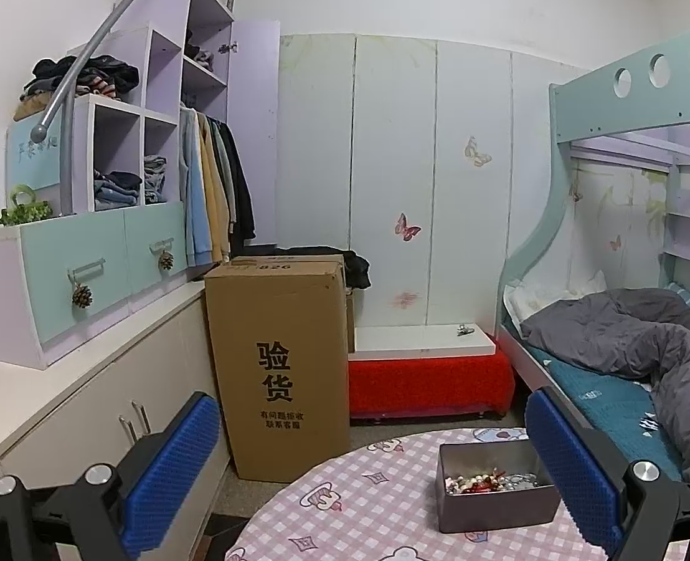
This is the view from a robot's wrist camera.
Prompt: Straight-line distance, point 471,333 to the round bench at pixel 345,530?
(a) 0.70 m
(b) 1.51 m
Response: b

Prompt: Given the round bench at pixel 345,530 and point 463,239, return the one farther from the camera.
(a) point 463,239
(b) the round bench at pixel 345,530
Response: a

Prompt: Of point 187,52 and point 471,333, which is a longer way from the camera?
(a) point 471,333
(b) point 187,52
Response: a

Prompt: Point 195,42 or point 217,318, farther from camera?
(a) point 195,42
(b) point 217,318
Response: a

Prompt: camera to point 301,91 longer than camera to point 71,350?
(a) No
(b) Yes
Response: b

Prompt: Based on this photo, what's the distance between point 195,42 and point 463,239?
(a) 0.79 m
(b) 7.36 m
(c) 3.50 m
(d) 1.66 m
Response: d

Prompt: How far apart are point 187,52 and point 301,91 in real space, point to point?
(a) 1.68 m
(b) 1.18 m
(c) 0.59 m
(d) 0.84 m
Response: c

